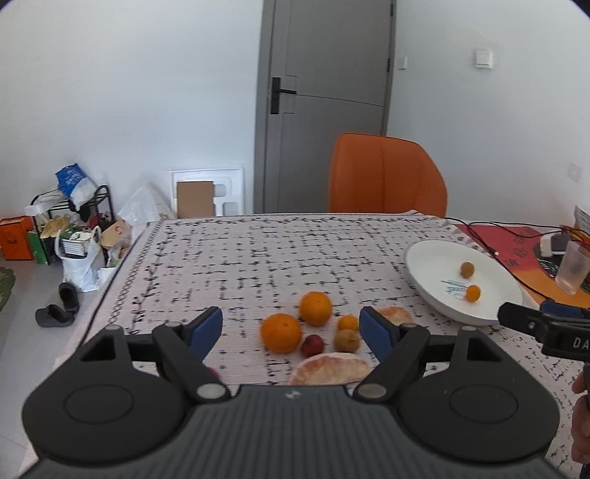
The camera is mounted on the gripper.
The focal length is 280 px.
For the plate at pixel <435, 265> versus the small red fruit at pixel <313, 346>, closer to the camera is the small red fruit.
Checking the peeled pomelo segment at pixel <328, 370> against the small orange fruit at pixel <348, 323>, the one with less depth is the peeled pomelo segment.
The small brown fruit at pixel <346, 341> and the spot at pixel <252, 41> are 169.1 cm apart.
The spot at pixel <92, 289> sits 132.0 cm from the camera.
